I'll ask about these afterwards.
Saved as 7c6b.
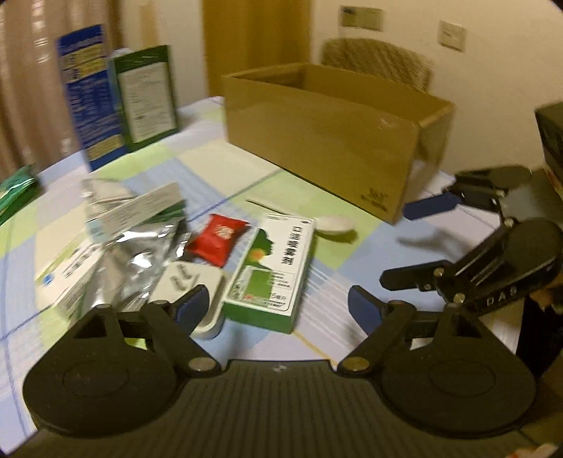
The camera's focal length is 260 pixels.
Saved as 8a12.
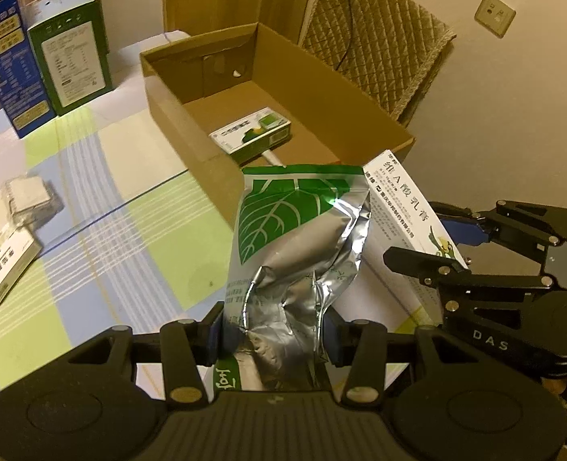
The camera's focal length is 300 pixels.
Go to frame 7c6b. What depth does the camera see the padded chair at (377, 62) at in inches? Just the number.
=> 28.2
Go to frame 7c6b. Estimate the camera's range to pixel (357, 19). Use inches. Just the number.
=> 27.7
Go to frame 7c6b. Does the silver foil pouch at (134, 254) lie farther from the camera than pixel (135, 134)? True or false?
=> False
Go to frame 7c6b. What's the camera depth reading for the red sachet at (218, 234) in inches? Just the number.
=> 10.5
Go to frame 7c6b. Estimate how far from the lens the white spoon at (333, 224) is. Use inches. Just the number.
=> 10.9
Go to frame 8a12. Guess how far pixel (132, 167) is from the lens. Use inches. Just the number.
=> 15.7
